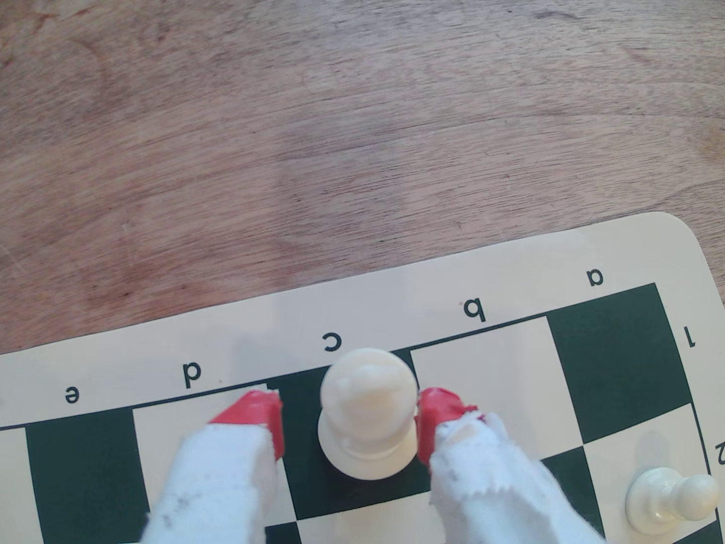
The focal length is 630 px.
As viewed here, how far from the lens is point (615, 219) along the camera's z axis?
6.70 inches

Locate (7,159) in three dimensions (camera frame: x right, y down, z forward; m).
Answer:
(-0.128, -0.041, 0.186)

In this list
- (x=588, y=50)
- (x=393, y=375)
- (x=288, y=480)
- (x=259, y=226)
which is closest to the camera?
(x=393, y=375)

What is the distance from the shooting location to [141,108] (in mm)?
191

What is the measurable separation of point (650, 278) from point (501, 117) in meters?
0.068

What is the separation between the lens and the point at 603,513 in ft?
0.454

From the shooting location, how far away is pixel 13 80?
0.202m

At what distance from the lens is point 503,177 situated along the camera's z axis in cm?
17.8

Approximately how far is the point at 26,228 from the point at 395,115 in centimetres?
12.4

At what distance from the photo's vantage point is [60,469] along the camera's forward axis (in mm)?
144

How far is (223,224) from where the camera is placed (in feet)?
0.567

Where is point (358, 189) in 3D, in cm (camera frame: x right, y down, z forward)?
(-0.1, -2.4, 17.6)

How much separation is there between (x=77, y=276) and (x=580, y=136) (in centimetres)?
16.1

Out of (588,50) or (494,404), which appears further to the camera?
(588,50)

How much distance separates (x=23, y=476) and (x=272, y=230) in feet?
0.341

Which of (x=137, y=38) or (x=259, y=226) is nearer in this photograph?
(x=259, y=226)

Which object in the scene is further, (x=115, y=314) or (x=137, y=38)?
(x=137, y=38)

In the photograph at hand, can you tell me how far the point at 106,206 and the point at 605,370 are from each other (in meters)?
0.152

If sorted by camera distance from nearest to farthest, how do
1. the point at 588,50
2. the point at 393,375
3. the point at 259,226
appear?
the point at 393,375, the point at 259,226, the point at 588,50

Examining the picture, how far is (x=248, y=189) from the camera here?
177 millimetres

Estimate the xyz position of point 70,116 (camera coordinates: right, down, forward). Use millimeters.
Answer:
(-103, -56, 191)

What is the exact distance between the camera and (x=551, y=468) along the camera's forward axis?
5.66 inches

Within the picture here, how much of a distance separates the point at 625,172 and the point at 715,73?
7.9cm
